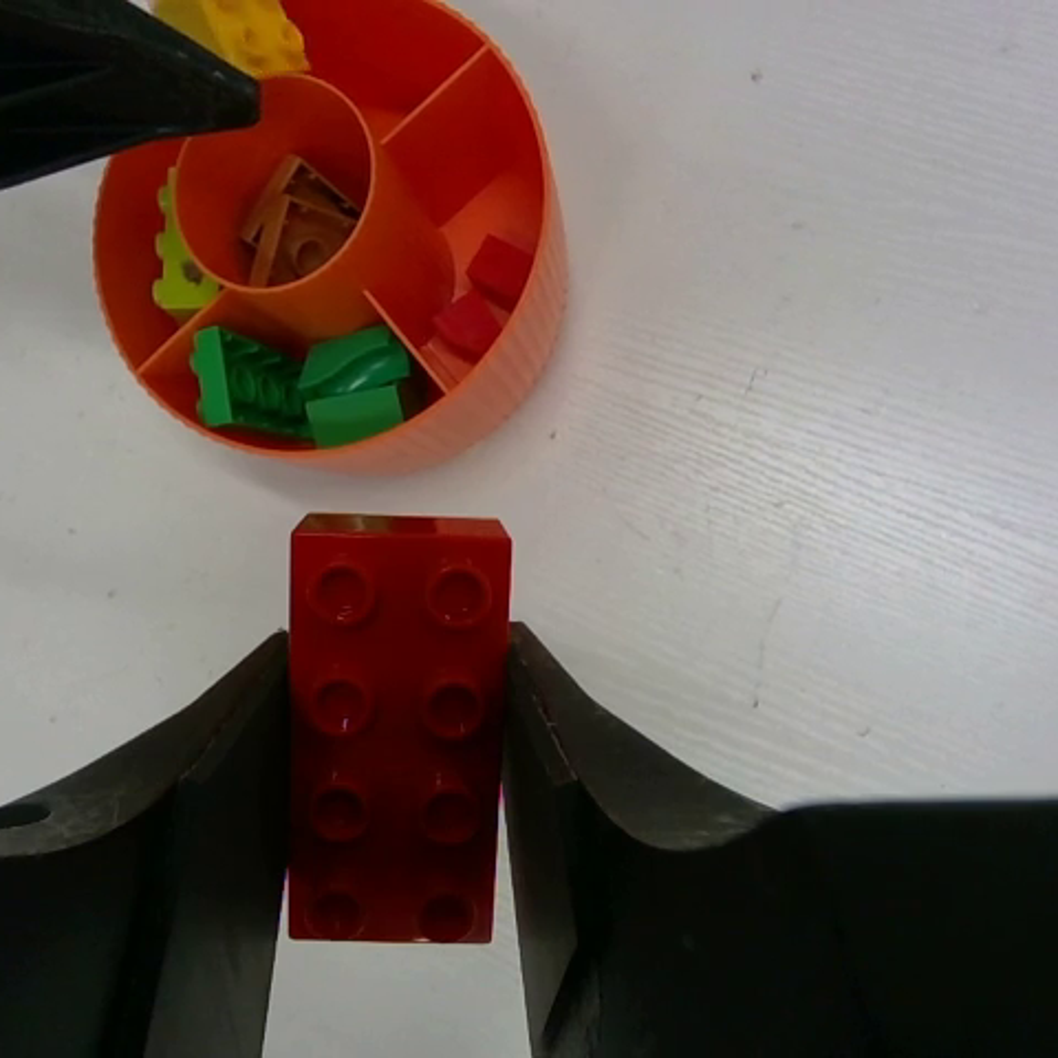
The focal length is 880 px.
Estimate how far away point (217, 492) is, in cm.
37.2
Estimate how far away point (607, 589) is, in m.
0.329
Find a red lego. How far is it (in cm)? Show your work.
Location: (499, 270)
Endpoints: (487, 294), (512, 245)
Size in the image = sqrt((512 - 487)^2 + (294 - 245)^2) = 55 px
Physical size: about 1.9 cm
Distance = focal length * physical size / size in the image = 880 * 1.9 / 55 = 30.4 cm
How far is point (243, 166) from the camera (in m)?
0.266
